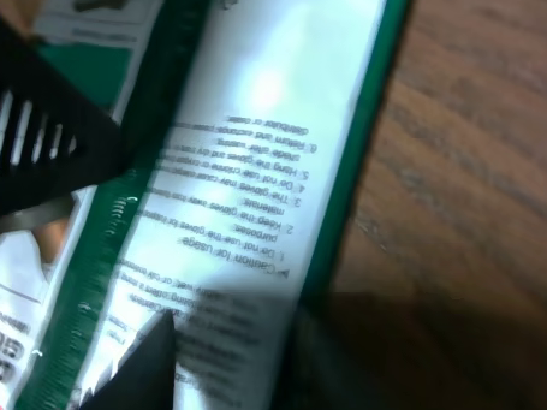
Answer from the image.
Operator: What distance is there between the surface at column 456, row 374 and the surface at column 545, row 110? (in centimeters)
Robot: Around 6 cm
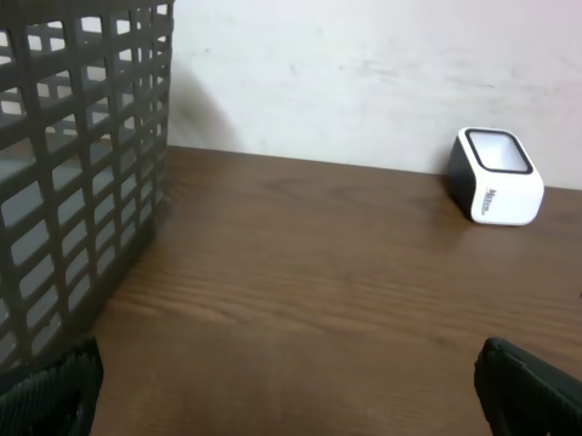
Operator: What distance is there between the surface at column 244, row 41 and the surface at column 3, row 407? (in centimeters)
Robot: Around 55 cm
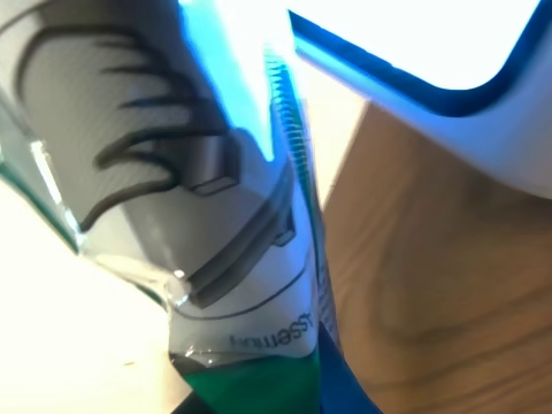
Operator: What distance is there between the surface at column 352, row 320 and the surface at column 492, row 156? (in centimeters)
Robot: Around 21 cm
